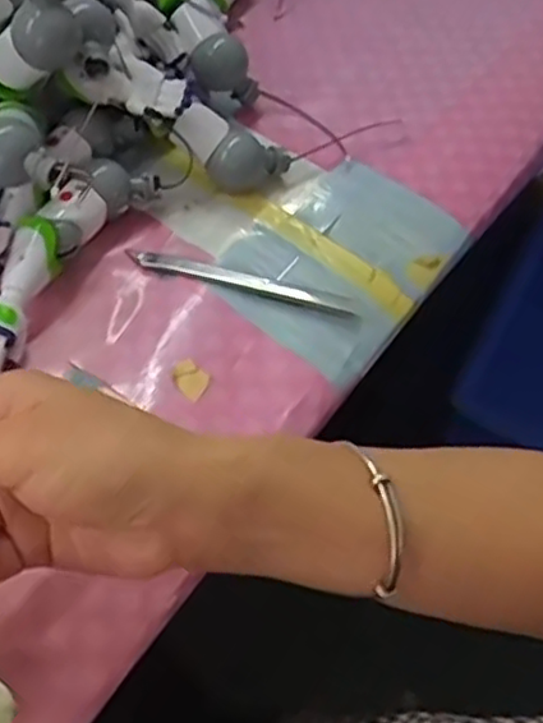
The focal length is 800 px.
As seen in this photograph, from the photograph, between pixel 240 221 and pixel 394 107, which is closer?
pixel 240 221

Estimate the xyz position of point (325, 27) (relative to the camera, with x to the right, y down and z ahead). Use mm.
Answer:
(42, -259, 597)

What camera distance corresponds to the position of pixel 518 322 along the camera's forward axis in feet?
3.854

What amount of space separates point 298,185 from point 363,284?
84mm

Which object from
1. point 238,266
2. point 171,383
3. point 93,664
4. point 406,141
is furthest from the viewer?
point 406,141

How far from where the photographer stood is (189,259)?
453 mm

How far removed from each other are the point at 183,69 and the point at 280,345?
0.687 ft

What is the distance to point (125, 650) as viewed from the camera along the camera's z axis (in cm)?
35.2

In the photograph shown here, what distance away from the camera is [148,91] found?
1.474 ft

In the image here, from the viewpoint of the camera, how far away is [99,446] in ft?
0.904

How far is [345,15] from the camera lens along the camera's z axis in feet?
1.985

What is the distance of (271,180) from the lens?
48.6cm

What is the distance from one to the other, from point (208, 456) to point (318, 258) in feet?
0.672

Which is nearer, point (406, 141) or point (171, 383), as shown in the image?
point (171, 383)

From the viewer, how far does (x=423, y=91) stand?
0.548 metres

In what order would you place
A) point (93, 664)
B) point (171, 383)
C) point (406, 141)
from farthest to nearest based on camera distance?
point (406, 141) > point (171, 383) > point (93, 664)

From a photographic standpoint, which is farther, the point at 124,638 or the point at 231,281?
the point at 231,281

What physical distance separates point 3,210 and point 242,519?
249mm

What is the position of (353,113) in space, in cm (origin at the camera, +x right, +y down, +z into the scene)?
(5.6, -17.0, 53.4)

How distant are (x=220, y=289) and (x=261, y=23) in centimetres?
25.4

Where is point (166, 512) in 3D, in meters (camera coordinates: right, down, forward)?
(-0.036, 0.052, 0.280)

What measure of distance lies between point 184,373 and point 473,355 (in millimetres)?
908

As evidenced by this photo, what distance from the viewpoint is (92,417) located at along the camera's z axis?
0.933 feet
